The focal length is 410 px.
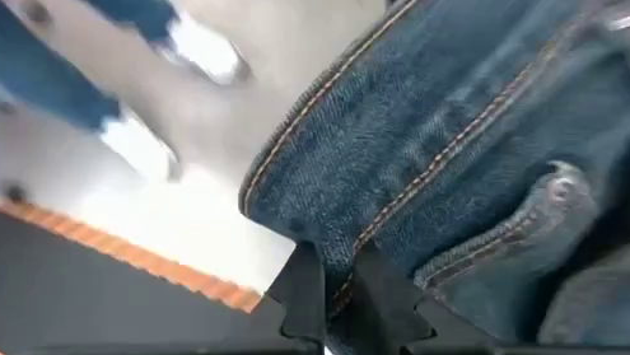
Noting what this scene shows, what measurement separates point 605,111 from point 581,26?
27 millimetres

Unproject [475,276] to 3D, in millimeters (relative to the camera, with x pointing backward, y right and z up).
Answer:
(-122, 47, -29)

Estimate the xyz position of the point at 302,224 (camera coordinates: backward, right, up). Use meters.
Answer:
(-0.100, -0.003, -0.012)

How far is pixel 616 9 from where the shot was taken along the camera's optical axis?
12.6cm

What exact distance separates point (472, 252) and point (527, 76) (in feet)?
0.167

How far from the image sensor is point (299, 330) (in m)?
0.061

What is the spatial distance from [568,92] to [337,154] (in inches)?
2.90

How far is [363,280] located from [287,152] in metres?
0.035

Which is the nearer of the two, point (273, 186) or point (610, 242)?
point (273, 186)

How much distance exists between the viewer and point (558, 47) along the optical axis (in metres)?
0.120

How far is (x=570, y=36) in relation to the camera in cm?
12.1

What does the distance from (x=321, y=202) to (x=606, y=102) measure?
0.096m

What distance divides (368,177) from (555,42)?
68 millimetres

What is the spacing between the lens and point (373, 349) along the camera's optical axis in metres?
0.080

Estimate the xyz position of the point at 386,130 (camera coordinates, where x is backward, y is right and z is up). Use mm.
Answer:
(-105, 18, 12)

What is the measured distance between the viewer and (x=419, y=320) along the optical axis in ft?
0.216

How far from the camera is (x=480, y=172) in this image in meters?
0.115

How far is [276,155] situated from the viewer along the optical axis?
98 mm

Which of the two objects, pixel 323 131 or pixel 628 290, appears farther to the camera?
pixel 628 290

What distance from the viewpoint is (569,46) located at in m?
0.121
